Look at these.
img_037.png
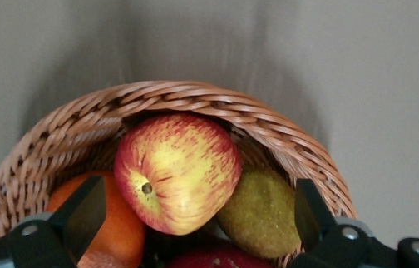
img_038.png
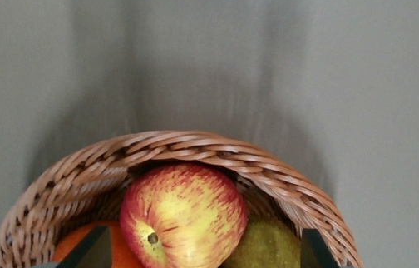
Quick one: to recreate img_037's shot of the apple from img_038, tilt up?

No

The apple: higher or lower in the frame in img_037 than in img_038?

Higher

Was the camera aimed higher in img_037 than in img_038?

No

